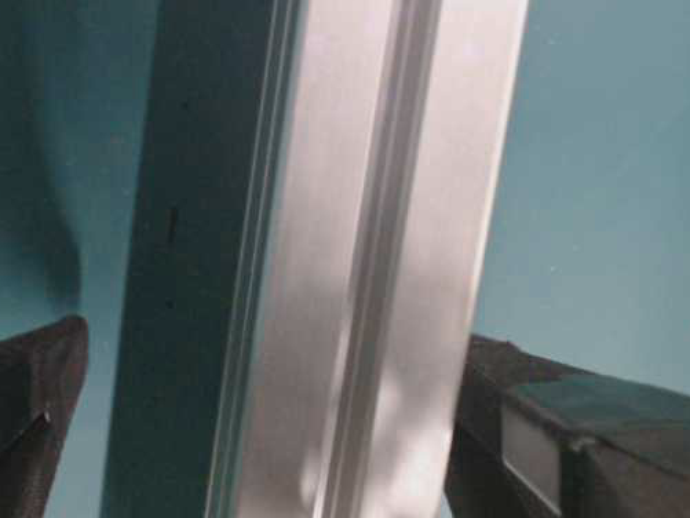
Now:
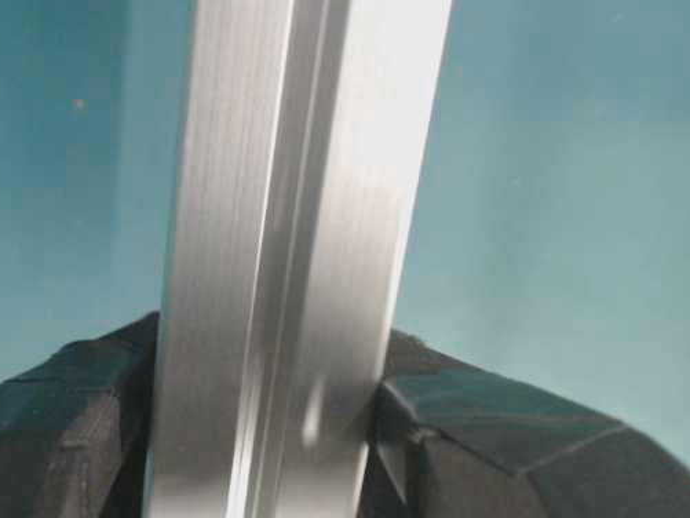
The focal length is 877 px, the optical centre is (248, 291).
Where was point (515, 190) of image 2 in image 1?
[689, 316]
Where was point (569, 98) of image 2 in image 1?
out of view
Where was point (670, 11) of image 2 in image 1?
out of view
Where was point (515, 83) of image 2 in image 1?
[683, 127]
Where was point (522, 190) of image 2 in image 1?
out of view
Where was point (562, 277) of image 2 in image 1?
out of view
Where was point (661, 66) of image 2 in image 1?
out of view
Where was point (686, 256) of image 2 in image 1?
out of view
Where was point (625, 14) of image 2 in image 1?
out of view
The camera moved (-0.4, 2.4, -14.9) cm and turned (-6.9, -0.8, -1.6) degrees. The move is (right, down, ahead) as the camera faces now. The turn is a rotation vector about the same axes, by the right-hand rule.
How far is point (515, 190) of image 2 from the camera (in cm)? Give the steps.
In image 1: (689, 316)
Lens distortion: small
Without the rotation = (689, 316) rotated by (6.9, 0.8, 1.6) degrees = (706, 223)
Shift in x = 706 - 515 = 191 px
Pixels from centre = 706 - 248 = 458 px
Depth = (focal length * move right - pixels from centre * move ahead) / shift = (877 * (-0.4) - 458 * (-14.9)) / 191 = (-350.8 - (-6824.2)) / 191 = 6473.4 / 191 = 33.9 cm
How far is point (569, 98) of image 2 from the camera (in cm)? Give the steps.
In image 1: out of view, so can't triangulate
Depth by eye ≈ 32.7 cm
